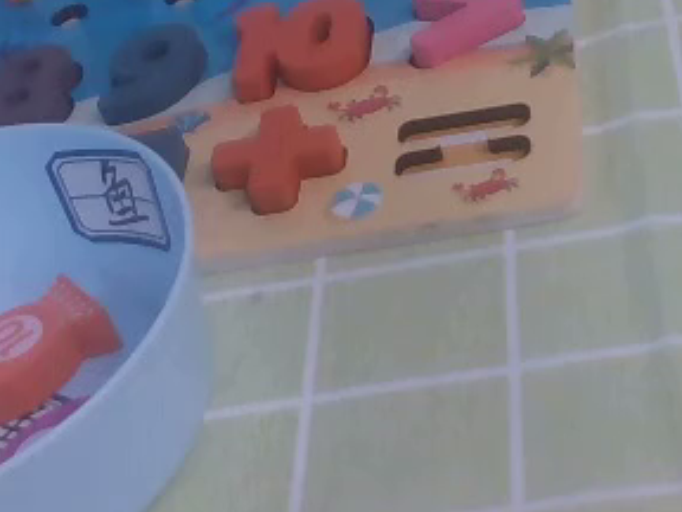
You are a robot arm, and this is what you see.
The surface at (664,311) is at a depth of 0.302m.
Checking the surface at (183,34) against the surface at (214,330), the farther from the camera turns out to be the surface at (183,34).
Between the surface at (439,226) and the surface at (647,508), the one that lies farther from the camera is the surface at (439,226).
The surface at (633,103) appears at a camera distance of 0.356m.
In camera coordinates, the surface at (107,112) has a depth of 0.403m.
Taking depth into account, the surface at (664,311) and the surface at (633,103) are 0.074m apart.
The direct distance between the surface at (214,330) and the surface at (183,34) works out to 0.118m.
